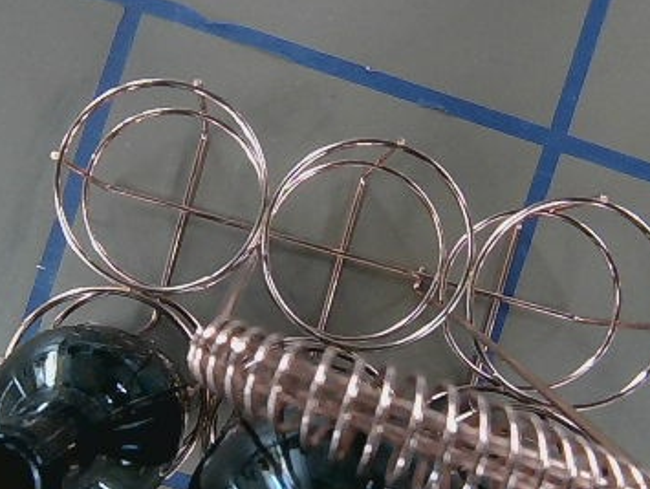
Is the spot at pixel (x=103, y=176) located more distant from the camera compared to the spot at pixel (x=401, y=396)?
Yep.

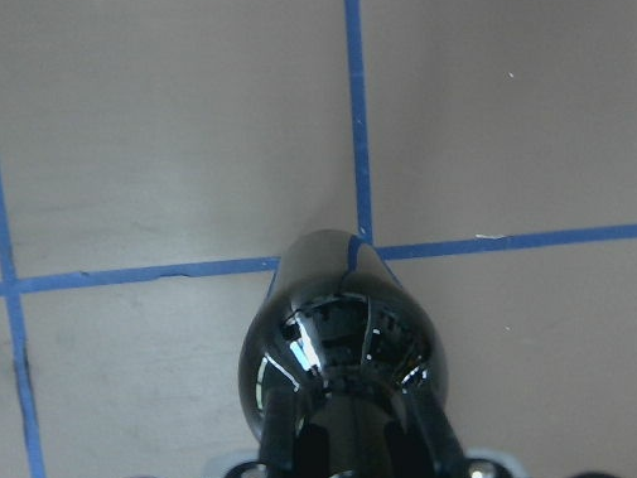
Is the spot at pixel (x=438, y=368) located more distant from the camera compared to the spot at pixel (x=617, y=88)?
Nope.

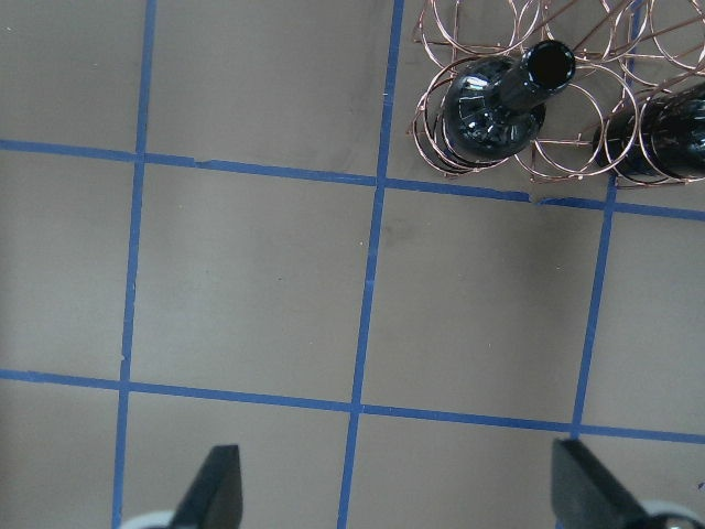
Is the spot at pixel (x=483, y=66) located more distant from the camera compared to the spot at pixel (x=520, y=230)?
Nope.

